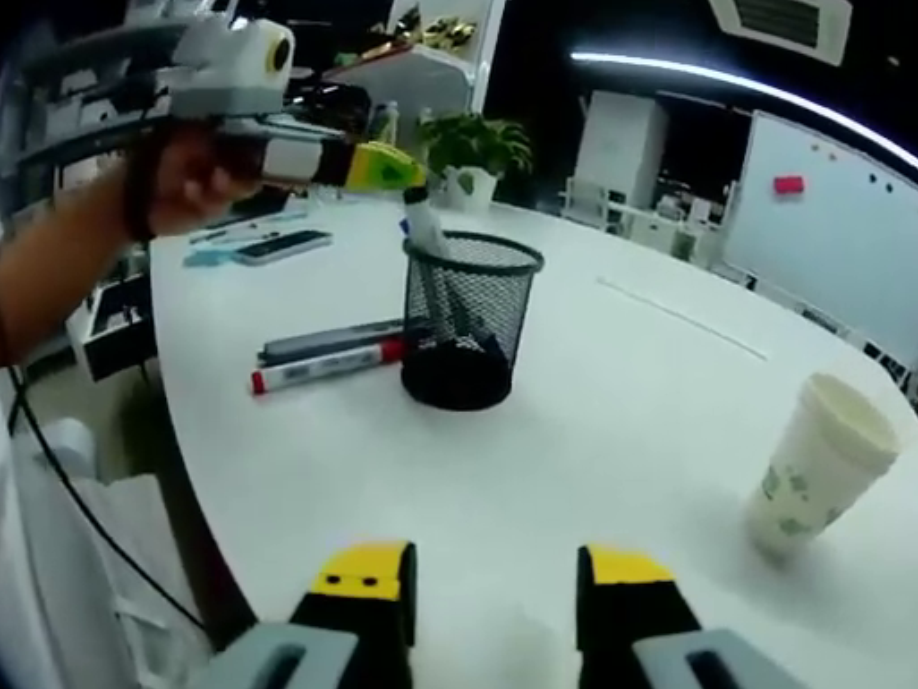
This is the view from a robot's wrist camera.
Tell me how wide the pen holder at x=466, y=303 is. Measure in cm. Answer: 7.2cm
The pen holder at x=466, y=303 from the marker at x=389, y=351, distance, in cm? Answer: 9.8cm
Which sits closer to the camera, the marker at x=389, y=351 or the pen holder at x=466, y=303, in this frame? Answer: The pen holder
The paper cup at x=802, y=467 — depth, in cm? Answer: 13.9cm
